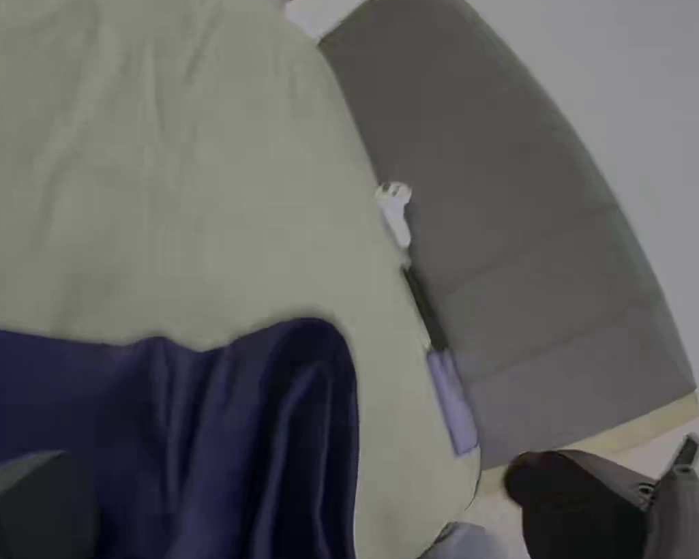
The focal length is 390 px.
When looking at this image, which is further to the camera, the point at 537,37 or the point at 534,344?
the point at 537,37

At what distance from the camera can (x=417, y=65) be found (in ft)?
2.48

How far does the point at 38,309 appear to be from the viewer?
0.17m

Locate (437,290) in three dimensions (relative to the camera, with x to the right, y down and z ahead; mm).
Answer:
(157, 19, 681)

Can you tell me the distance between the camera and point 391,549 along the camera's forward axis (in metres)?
0.33

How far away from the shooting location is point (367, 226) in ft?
2.02

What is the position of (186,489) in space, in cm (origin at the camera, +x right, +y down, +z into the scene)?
(-9.4, 12.5, 19.4)

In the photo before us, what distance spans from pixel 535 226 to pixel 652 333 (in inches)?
10.03

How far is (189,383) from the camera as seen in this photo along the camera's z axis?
0.23 m

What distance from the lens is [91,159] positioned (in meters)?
0.24

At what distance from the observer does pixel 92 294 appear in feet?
0.69

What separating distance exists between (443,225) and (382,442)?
41.8cm

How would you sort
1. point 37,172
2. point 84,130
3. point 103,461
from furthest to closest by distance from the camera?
point 84,130, point 37,172, point 103,461

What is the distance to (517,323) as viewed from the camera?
0.59m

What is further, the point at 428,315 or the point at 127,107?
the point at 428,315

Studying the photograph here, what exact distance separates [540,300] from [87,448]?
23.92 inches

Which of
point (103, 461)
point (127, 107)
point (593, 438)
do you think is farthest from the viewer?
point (593, 438)

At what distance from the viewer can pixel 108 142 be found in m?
0.26

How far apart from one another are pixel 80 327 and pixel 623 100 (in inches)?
32.90

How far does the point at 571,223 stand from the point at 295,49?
663 mm

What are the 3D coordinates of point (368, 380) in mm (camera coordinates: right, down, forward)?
(22, 114, 427)

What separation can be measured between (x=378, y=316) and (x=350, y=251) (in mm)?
96

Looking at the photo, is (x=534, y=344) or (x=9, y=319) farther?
(x=534, y=344)
